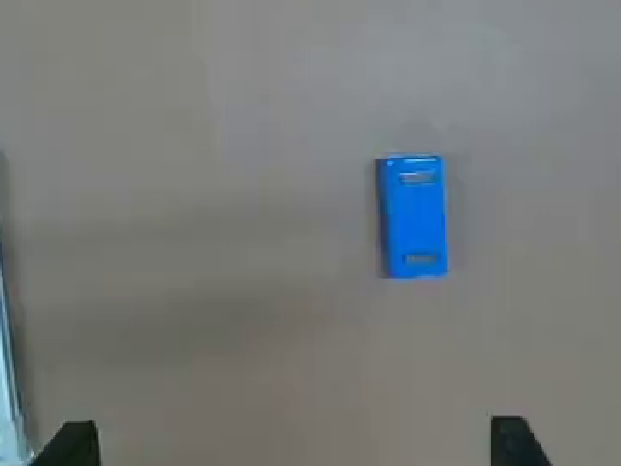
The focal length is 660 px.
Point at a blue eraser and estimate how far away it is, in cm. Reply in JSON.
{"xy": [409, 179], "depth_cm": 58.3}
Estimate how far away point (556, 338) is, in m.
0.633
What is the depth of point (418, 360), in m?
0.631
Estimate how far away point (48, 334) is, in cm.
61.5
